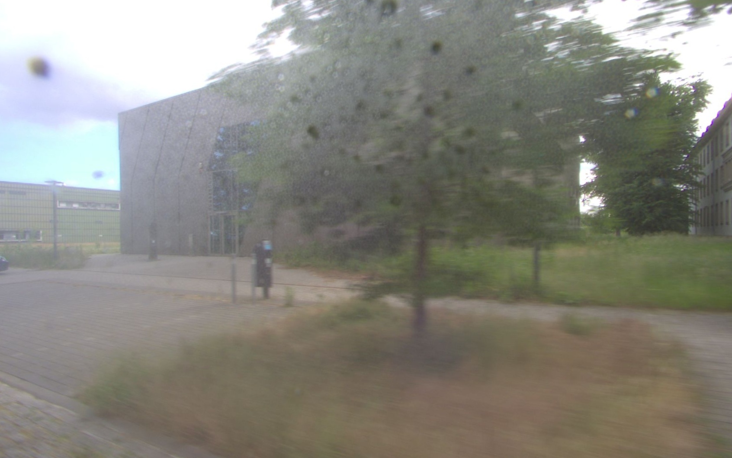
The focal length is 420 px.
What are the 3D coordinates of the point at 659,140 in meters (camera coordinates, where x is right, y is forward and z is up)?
(2.73, 4.00, 0.79)

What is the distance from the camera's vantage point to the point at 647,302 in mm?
7949

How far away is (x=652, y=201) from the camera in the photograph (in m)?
40.5

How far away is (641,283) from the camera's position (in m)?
8.90

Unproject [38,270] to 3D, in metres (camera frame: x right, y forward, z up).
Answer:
(-14.87, 19.05, -1.82)

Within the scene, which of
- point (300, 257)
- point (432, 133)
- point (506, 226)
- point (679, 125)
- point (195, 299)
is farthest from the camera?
point (300, 257)

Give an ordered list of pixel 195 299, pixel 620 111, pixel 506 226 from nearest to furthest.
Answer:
1. pixel 620 111
2. pixel 506 226
3. pixel 195 299

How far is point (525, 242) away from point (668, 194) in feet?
144

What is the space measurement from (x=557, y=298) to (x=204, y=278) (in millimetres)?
10933

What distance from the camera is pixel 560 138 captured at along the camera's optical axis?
3.38 metres

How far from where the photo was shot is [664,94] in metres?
2.98

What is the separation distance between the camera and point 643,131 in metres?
3.32

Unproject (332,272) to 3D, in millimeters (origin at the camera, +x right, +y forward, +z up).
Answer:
(-1175, 14954, -1470)

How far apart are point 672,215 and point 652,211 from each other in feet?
6.71

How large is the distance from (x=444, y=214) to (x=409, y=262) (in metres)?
2.46

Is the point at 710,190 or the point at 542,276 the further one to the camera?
the point at 710,190

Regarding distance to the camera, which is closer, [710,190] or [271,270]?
[271,270]

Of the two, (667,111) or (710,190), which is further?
(710,190)

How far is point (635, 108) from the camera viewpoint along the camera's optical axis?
3.26m

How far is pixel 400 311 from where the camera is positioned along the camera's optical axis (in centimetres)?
745

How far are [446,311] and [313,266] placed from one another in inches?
387

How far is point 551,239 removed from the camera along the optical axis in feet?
15.3

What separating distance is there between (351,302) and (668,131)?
5.56 m
